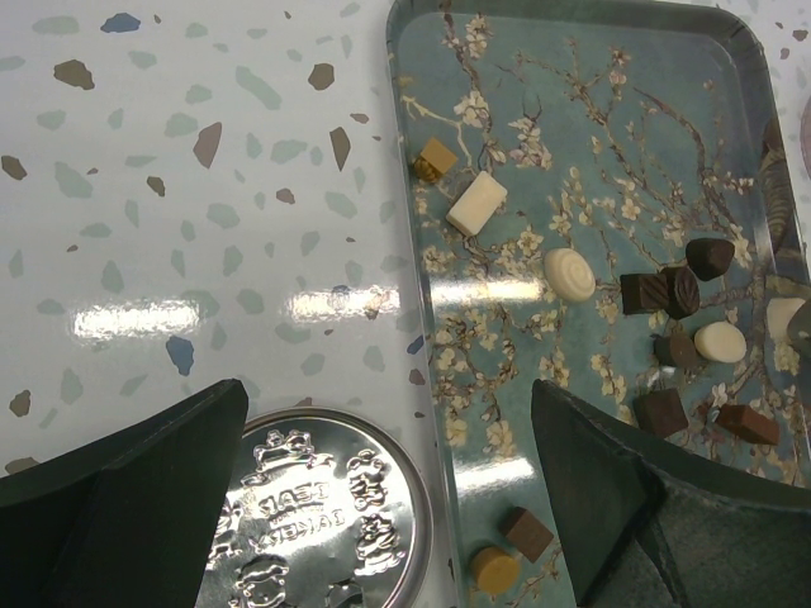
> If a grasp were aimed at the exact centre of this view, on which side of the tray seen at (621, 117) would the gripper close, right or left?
Left
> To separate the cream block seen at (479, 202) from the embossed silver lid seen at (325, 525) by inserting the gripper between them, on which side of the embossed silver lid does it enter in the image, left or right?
Right
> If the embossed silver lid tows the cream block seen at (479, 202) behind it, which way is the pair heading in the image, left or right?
Left
